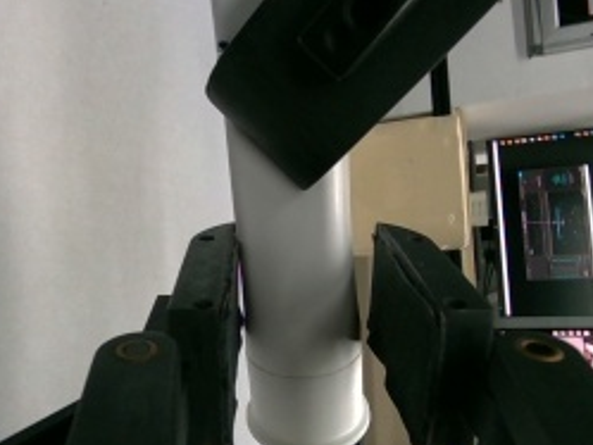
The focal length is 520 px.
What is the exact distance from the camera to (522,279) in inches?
74.37

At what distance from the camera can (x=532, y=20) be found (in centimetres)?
154.7

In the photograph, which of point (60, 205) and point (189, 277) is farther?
point (60, 205)

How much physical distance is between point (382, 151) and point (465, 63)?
1.408 meters

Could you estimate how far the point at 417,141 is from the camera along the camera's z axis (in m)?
0.320

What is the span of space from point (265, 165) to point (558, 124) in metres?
1.960

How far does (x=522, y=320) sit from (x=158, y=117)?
1.932 m

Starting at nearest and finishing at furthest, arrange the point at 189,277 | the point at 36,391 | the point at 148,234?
1. the point at 189,277
2. the point at 36,391
3. the point at 148,234

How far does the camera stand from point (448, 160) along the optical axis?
0.313 meters

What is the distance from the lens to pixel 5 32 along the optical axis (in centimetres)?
13.2

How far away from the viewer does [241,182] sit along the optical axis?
83mm

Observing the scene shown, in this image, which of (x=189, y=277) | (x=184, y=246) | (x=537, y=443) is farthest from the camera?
(x=184, y=246)

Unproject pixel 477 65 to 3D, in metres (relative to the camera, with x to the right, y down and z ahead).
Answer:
(0.535, -0.466, 1.580)

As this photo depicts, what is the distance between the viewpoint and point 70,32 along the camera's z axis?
0.511 feet

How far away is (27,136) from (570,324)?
2.028m

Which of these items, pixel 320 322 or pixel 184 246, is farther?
pixel 184 246

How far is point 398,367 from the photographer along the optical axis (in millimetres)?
81

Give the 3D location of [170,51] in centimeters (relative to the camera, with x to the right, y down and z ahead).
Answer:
(-5.3, -7.1, 21.3)

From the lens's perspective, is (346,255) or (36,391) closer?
(346,255)

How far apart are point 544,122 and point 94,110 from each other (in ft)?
6.049

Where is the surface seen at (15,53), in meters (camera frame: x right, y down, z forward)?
(-0.076, -0.045, 0.135)

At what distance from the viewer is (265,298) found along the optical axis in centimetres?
9.0
